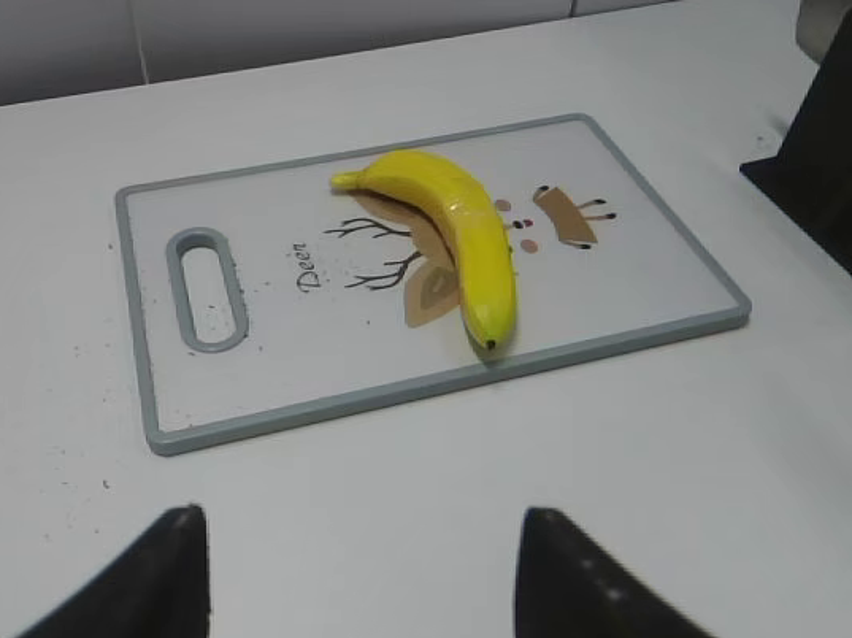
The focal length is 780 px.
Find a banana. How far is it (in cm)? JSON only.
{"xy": [427, 181], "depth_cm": 50.4}
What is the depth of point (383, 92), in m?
0.63
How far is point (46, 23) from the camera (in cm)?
61.8
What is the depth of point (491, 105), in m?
0.62
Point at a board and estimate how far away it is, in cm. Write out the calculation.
Pixel: (292, 302)
Edge pixels: (132, 325), (665, 204)
Span in pixels = sqrt((665 - 132)^2 + (325 - 204)^2) = 547 px
Physical span ≈ 36.2 cm
Distance = focal length * physical span / span in pixels = 780 * 36.2 / 547 = 51.6 cm
